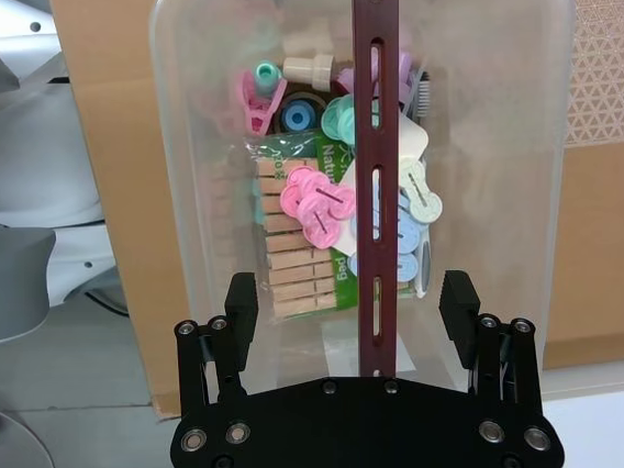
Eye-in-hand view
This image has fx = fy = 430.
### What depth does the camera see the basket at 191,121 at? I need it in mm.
roughly 209 millimetres

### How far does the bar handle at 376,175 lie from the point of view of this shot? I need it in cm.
roughly 20 centimetres

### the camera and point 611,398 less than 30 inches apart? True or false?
true

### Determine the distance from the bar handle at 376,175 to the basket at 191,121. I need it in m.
roughly 0.09 metres

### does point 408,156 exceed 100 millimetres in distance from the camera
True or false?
true

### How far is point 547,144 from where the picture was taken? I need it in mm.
roughly 208 millimetres

